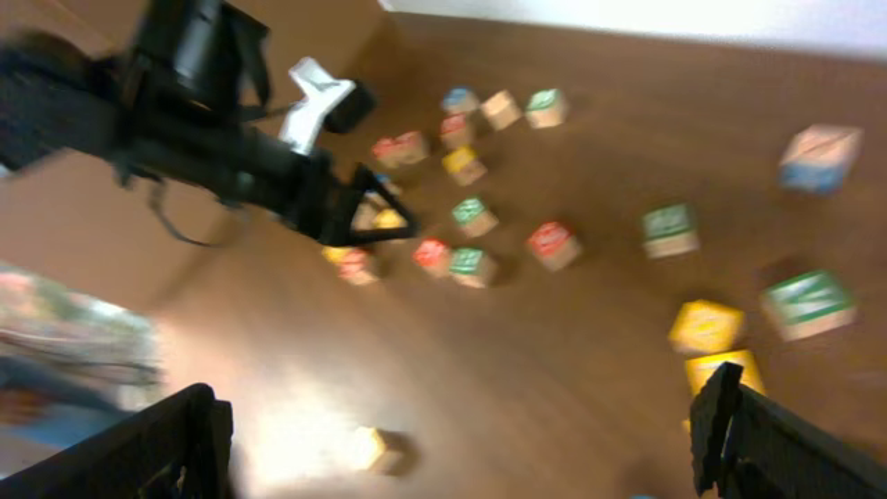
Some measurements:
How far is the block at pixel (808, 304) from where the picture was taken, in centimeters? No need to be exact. approximately 29 cm
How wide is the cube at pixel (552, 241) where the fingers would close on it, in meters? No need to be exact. approximately 0.04 m
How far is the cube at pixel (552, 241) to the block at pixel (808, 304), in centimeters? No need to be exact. approximately 19 cm
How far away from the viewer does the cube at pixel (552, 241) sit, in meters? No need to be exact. approximately 0.42 m
